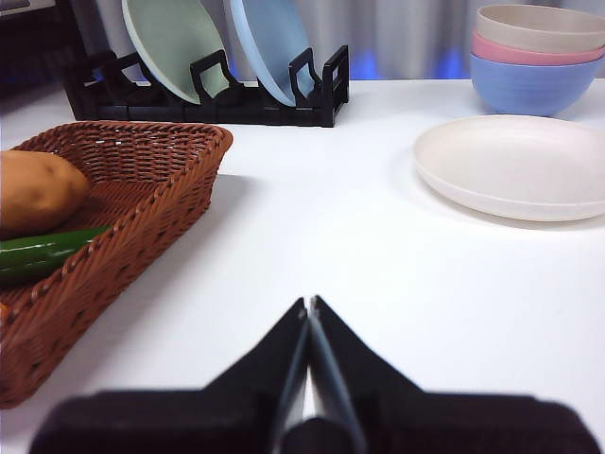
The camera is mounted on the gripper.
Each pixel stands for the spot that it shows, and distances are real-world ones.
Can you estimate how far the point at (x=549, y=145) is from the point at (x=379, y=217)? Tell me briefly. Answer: It's about 217 mm.
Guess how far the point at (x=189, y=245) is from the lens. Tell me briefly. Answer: Roughly 344 mm from the viewpoint.
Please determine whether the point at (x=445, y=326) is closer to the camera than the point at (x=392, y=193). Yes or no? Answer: Yes.
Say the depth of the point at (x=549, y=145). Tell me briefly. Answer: Around 442 mm.
